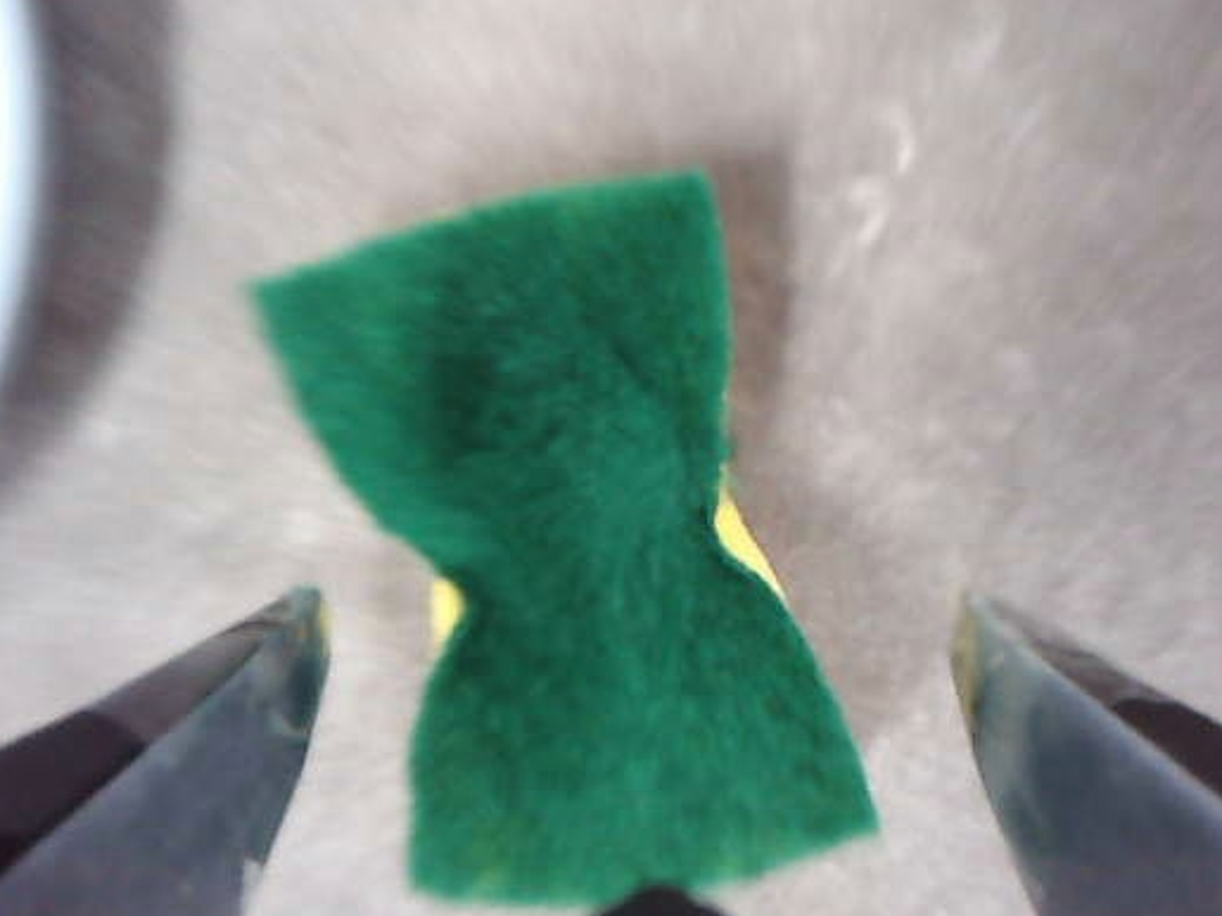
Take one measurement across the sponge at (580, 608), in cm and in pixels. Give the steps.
Real size ≈ 9.7 cm
Endpoints: (473, 211), (654, 880)
Size in the image = √((654 − 473)² + (880 − 211)²) = 693 px
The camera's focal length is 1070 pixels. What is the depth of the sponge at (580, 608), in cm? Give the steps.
Distance = focal length × real size ÷ size in the image = 1070 × 9.7 ÷ 693 = 15.0 cm
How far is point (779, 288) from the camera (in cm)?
18.2
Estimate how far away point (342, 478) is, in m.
0.16
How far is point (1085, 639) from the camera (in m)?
0.18
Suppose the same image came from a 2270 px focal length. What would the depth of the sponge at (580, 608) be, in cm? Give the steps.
Distance = focal length × real size ÷ size in the image = 2270 × 9.7 ÷ 693 = 31.8 cm
